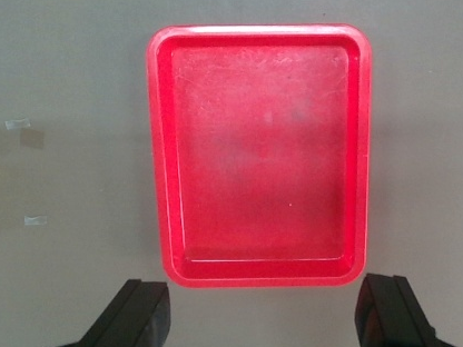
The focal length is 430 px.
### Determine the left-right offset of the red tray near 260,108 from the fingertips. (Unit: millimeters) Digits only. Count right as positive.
-28

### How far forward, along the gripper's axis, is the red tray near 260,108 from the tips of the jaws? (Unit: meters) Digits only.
0.391

